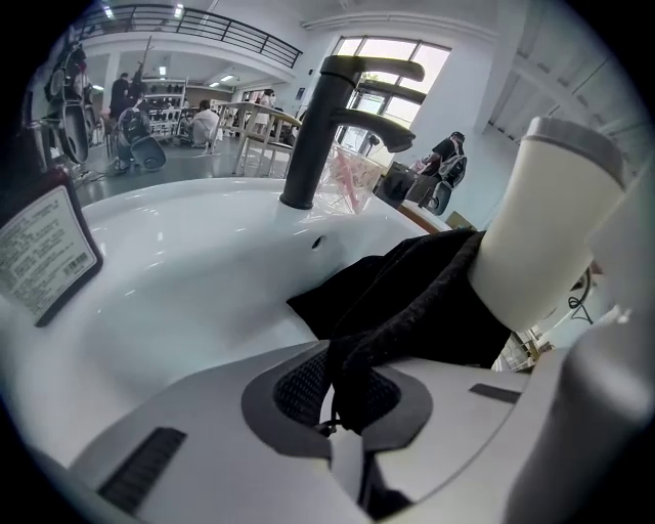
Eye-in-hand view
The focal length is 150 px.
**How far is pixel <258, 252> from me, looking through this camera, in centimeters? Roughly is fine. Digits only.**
13

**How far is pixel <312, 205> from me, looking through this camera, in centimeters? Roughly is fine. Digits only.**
20

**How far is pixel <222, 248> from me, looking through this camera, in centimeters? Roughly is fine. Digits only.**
10

